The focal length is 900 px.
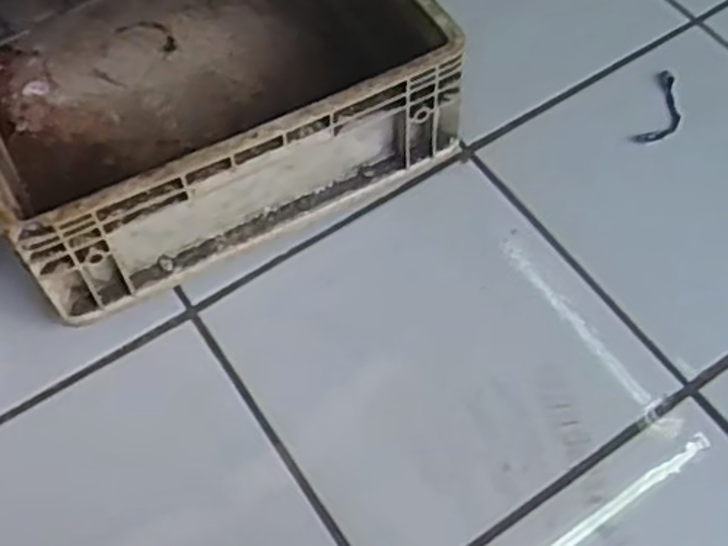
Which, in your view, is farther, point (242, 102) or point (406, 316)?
point (242, 102)

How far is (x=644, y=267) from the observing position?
84.9 centimetres

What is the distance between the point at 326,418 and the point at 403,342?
0.091 metres

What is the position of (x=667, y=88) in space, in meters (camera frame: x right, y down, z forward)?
(0.305, -0.186, 0.892)

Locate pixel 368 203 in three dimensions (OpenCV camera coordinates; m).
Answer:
(0.004, -0.064, 0.834)

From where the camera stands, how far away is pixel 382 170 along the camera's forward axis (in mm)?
833

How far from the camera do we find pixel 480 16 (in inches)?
39.15

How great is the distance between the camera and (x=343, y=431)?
74.6 cm

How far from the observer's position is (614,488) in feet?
2.221

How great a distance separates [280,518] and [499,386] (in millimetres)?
206

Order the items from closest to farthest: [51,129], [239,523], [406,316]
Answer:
[239,523] → [406,316] → [51,129]

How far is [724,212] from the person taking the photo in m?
0.802

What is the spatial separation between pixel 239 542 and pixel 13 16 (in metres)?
0.411

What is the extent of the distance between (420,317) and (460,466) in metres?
0.136

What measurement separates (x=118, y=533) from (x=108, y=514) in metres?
0.018

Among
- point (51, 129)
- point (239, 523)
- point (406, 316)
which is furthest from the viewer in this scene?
point (51, 129)

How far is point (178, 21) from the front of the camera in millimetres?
963

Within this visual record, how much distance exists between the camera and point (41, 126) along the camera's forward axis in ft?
2.978

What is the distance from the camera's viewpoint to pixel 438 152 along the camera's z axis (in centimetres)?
83.9

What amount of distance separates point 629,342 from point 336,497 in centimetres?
28.1

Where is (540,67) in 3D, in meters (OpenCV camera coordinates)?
(0.190, -0.220, 0.957)
